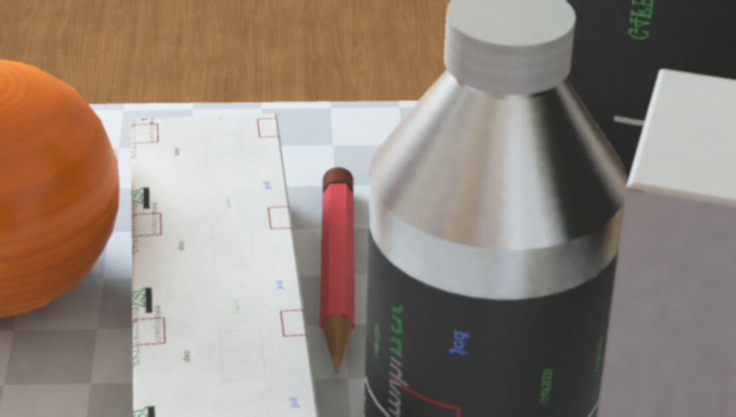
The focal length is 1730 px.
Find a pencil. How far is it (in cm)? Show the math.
Location: (338, 261)
Edge pixels: (321, 269), (353, 269)
Apparent span = 353 - 321 = 32 px
Actual span: about 1.0 cm
Distance from the camera = focal length * actual span / apparent span = 1730 * 1.0 / 32 = 54.1 cm
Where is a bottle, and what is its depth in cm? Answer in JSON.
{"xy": [493, 229], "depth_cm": 40.3}
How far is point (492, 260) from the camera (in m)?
0.405
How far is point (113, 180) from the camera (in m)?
0.526
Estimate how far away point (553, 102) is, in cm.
40.6
